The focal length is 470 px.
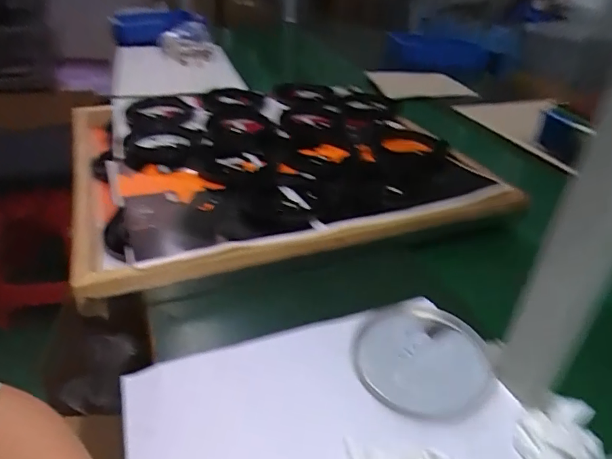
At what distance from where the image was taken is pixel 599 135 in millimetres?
316

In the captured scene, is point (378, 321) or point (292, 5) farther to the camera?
point (292, 5)

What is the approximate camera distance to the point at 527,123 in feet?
3.948

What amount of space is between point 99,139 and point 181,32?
724 millimetres

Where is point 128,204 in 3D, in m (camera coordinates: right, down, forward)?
(-0.234, -0.033, 0.617)

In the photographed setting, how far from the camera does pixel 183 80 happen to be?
1.385 m

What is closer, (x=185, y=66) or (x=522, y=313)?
(x=522, y=313)

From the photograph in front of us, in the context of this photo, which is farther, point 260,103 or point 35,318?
point 35,318

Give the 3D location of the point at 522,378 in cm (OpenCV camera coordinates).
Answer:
(20.4, 14.0, 44.2)

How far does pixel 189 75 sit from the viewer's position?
137.0 centimetres

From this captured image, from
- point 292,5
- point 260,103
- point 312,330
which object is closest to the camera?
point 312,330

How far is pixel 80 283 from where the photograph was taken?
47.4cm

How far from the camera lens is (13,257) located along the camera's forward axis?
4.942 ft

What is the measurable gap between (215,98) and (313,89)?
0.233 m

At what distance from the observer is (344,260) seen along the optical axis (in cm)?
58.6

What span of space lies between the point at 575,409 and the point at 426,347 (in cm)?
13.7

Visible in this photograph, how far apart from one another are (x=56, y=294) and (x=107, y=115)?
0.834 meters

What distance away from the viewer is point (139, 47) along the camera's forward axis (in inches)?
55.52

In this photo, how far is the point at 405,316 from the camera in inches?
20.01

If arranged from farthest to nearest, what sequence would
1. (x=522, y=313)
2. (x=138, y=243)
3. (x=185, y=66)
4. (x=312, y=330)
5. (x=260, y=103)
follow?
1. (x=185, y=66)
2. (x=260, y=103)
3. (x=138, y=243)
4. (x=312, y=330)
5. (x=522, y=313)

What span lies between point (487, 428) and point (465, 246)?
0.305 meters

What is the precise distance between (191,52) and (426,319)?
3.783 ft

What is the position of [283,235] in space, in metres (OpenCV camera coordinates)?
(-0.026, 0.008, 0.560)
